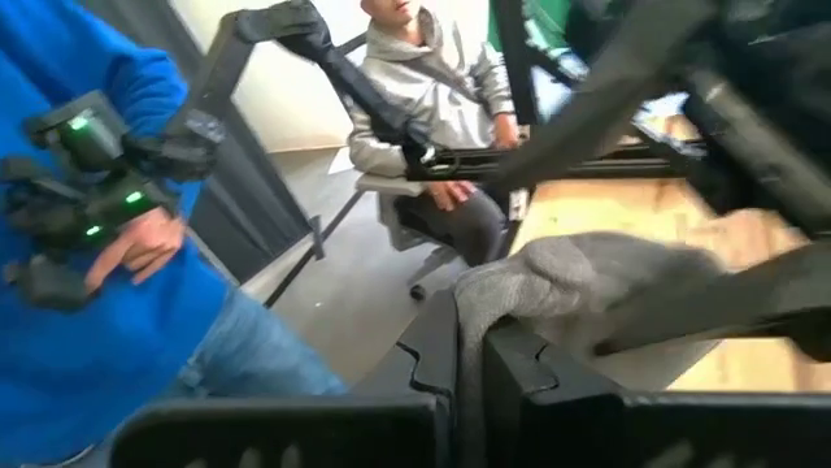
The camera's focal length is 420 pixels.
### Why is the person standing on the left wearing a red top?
The top worn by the person on the left is actually bright blue, not red.

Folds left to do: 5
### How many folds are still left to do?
There are 5 folds left to do.

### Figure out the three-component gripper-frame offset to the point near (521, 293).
Expressed in the hand's own frame, the displacement to the point near (521, 293) is 12 mm right, 9 mm up and 10 mm back.

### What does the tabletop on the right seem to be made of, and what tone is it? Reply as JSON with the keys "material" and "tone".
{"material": "wood", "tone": "light"}

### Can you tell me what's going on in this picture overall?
A black gripper is holding a piece of grey fabric beside a table, with other dark mechanical arms around it. One person stands on the left with a hand at a black device with green lights, while another sits on a chair in the background.

